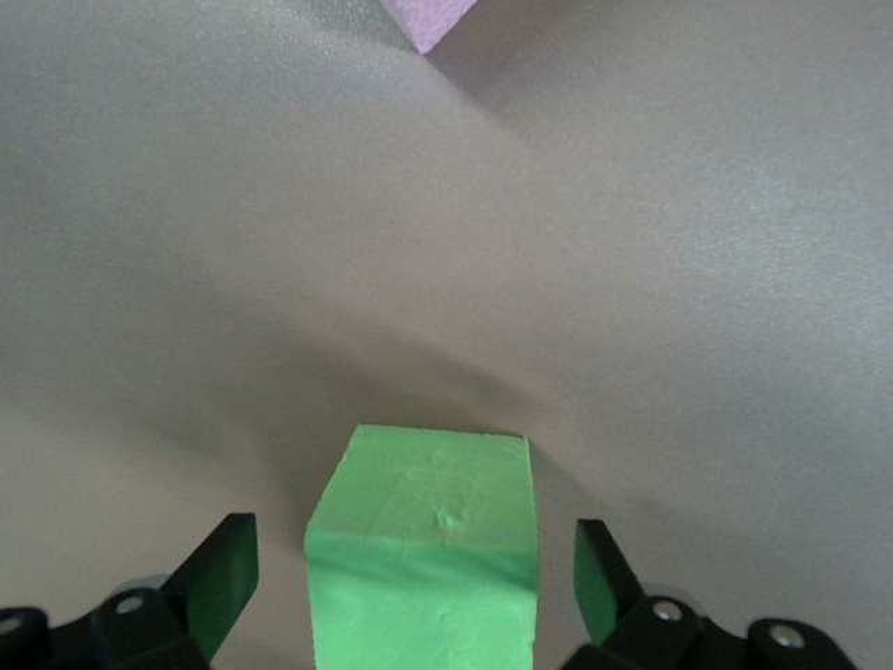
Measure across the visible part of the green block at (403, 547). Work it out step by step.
Physical size ≈ 5.7 cm
Edges: (306, 547), (536, 547)
Size in the image = 536 - 306 = 230 px
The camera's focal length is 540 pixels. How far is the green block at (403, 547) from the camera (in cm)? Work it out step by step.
Distance from the camera = focal length * physical size / size in the image = 540 * 5.7 / 230 = 13.4 cm
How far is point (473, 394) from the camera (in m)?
0.185
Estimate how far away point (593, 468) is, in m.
0.190
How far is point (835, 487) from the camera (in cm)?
18.5
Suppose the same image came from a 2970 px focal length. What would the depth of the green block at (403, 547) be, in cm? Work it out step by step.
Distance from the camera = focal length * physical size / size in the image = 2970 * 5.7 / 230 = 73.6 cm
